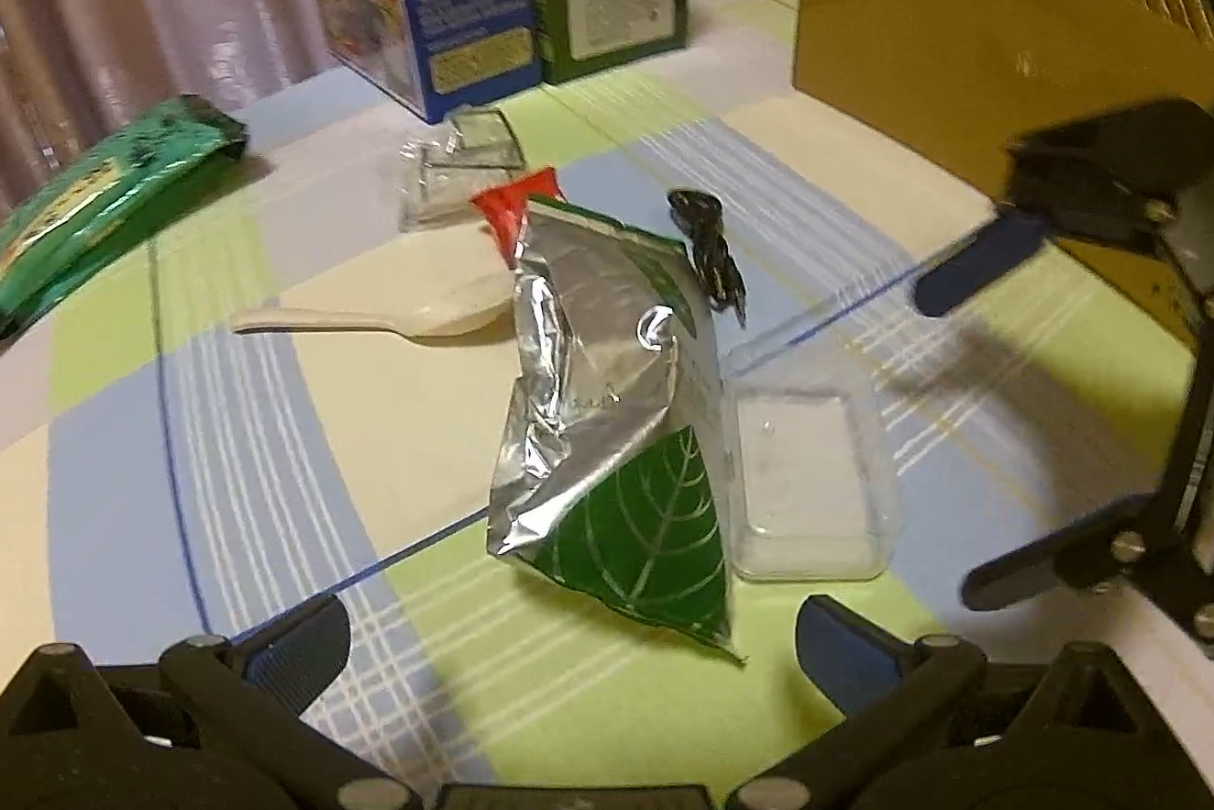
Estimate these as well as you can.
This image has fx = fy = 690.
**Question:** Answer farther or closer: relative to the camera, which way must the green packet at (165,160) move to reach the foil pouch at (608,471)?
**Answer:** Closer

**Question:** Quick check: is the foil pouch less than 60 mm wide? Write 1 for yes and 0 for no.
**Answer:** 0

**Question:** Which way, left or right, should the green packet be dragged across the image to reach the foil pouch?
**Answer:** Right

